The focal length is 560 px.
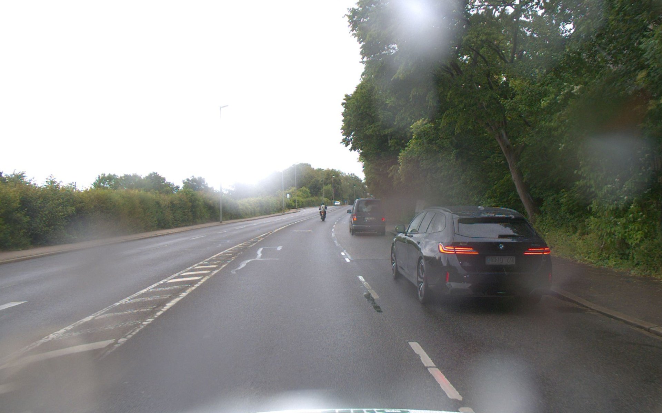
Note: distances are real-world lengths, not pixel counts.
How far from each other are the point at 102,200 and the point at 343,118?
23499 millimetres

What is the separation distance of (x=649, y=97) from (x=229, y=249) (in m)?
12.7

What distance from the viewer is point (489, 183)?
76.4ft

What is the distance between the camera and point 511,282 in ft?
24.6

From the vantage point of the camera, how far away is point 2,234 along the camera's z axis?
65.4 feet

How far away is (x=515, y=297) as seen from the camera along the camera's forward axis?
745 centimetres

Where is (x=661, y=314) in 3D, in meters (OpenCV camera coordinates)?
(4.39, 1.43, 7.52)

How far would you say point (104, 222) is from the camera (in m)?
28.9

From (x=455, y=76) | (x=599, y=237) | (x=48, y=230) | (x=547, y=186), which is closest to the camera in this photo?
(x=599, y=237)

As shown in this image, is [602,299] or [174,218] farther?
[174,218]

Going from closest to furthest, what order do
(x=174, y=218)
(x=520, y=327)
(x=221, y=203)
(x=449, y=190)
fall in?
(x=520, y=327)
(x=449, y=190)
(x=174, y=218)
(x=221, y=203)

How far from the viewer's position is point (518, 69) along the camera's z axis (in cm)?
1519

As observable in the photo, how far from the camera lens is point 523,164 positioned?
19140mm

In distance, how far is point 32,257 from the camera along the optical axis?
725 inches

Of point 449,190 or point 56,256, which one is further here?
point 449,190

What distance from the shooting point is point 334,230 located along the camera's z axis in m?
31.5

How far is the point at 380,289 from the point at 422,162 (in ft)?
65.0

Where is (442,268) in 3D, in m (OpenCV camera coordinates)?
(1.45, 0.86, 7.62)

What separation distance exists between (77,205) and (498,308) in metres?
23.2

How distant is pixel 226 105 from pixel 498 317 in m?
46.4

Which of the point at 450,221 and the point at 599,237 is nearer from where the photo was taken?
the point at 450,221

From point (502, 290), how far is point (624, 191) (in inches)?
226

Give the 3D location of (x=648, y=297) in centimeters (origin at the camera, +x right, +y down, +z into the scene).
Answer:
(485, 141, 865)
